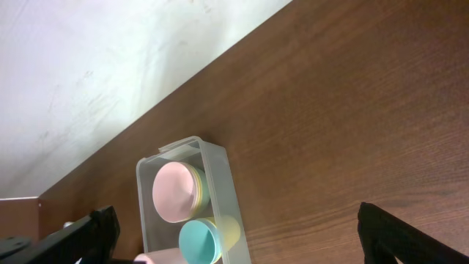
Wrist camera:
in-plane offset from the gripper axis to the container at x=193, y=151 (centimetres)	left 8.5, down 17.6
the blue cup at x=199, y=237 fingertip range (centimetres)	33.8
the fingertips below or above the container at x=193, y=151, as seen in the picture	below
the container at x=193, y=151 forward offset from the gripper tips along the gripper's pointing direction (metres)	0.366
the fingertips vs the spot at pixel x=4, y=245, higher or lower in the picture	higher
